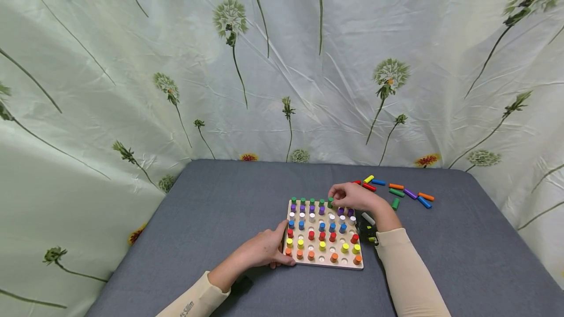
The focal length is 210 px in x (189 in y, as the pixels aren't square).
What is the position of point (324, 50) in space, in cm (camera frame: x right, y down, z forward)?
(9.3, -28.2, 48.4)

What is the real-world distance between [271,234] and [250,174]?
0.304 m

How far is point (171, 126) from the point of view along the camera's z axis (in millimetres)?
702

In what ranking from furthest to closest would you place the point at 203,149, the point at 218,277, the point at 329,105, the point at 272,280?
the point at 203,149 > the point at 329,105 > the point at 272,280 > the point at 218,277

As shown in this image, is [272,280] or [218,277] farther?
[272,280]

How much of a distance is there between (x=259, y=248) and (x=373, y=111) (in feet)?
1.598

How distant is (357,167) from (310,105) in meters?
0.311

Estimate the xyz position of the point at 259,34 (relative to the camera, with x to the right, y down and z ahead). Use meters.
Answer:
(-0.060, -0.319, 0.479)

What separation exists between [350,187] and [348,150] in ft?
0.709

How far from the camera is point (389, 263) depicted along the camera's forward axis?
423 mm

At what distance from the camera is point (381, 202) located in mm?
472

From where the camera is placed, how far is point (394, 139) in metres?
0.633

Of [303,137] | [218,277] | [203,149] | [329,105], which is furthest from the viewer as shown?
[203,149]

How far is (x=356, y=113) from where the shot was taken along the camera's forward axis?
0.598 m

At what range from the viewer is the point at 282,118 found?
0.635m

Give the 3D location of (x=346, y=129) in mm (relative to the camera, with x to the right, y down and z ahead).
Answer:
(194, -103, 649)

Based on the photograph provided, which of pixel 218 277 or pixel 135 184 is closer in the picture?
pixel 218 277

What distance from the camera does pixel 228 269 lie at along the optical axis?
39.7 cm

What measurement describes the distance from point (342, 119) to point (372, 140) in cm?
13.1

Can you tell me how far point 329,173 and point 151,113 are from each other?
602 mm

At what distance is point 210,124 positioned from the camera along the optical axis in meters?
0.682

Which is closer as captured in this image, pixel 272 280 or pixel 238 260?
pixel 238 260

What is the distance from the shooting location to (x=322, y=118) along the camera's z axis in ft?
2.073
